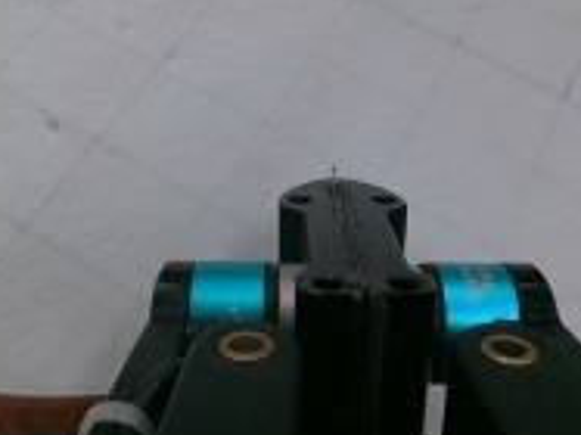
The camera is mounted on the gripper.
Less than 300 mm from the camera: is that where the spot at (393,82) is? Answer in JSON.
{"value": true}
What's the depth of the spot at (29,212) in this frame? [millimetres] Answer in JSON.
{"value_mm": 111}
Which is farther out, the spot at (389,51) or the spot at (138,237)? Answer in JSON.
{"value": "spot at (389,51)"}
